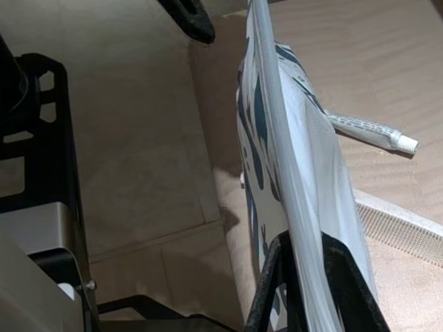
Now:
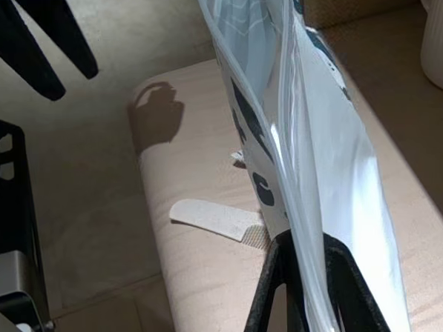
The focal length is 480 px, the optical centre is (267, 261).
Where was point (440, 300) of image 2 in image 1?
out of view
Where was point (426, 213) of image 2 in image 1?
out of view
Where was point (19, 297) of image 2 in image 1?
[61, 254]
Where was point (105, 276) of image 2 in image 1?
[132, 227]
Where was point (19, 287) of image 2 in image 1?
[61, 243]
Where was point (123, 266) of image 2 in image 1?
[151, 218]
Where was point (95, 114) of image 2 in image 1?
[127, 55]
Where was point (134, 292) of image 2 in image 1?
[162, 246]
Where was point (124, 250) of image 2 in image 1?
[153, 201]
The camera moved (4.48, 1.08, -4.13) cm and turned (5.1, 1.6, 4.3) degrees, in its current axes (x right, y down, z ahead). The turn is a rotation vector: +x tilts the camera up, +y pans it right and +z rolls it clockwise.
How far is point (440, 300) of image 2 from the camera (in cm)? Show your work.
In image 1: out of view, so can't triangulate
Depth ≈ 31.2 cm
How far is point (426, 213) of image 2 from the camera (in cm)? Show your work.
In image 1: out of view, so can't triangulate
Depth ≈ 35.0 cm
